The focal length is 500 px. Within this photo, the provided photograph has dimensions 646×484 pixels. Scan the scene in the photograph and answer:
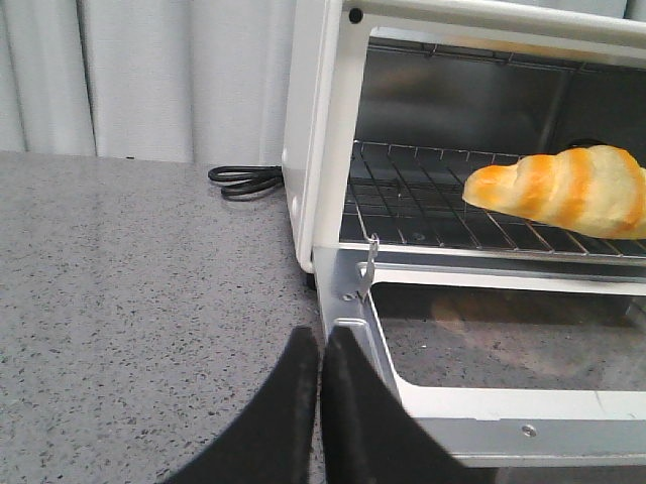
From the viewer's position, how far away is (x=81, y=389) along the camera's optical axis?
26.1 centimetres

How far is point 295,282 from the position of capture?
37.6cm

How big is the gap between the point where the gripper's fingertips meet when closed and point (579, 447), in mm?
157

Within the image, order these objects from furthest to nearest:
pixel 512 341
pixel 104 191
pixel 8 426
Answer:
pixel 104 191 → pixel 512 341 → pixel 8 426

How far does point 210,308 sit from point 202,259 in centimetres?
6.8

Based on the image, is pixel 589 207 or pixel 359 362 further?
pixel 589 207

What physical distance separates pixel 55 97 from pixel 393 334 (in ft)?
1.47

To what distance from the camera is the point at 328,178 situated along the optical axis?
31.6cm

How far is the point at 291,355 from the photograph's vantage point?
0.10 m

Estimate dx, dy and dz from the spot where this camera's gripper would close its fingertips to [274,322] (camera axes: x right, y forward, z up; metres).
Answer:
(-0.032, 0.213, -0.033)

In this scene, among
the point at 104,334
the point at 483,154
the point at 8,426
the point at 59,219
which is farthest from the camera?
the point at 483,154

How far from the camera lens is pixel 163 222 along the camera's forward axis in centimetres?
44.7

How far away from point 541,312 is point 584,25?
0.20 metres

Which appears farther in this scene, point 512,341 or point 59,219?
point 59,219

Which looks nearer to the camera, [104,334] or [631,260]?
[104,334]

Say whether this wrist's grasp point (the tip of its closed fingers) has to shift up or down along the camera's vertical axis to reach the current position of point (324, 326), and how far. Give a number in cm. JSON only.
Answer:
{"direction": "down", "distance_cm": 2.3}

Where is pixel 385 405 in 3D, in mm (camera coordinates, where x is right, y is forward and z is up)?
(10, 79, -29)

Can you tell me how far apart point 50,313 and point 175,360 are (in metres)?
0.09

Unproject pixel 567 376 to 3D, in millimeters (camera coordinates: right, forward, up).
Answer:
(149, 307, -94)

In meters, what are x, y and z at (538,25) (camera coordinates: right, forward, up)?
(0.122, 0.285, 0.111)

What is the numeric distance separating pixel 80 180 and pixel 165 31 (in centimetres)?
17.8

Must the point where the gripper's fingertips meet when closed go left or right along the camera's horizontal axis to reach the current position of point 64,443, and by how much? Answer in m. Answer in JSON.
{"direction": "left", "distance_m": 0.119}

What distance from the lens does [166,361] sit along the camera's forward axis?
286 mm

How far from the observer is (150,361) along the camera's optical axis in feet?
0.93

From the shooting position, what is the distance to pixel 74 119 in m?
0.55

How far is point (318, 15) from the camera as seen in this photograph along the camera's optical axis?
0.979 feet

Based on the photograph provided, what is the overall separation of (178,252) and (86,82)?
0.27 metres
